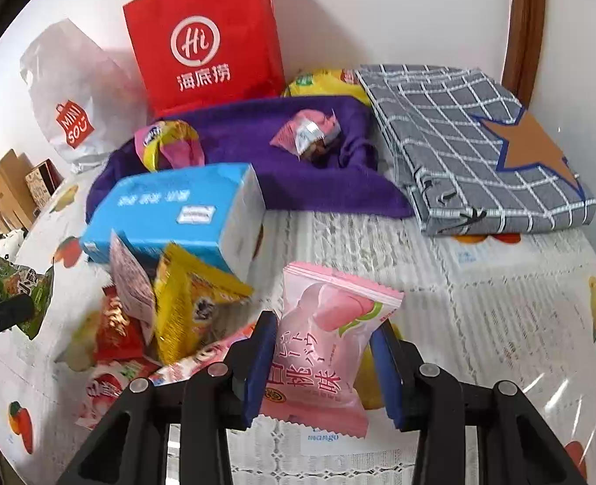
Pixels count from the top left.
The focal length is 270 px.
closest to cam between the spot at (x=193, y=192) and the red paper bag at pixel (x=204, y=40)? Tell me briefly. The spot at (x=193, y=192), I think.
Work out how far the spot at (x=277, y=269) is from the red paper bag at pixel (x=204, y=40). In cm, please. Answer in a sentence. The distance is about 35.1 cm.
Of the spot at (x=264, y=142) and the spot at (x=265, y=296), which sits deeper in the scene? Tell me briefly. Farther: the spot at (x=264, y=142)
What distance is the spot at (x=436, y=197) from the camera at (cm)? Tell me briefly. Roughly 18.4 cm.
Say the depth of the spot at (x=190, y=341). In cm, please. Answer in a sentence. The depth is 15.1 cm.
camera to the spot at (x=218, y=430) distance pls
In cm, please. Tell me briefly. Around 5.4 cm.
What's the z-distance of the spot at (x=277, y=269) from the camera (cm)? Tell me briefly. Around 20.6 cm.
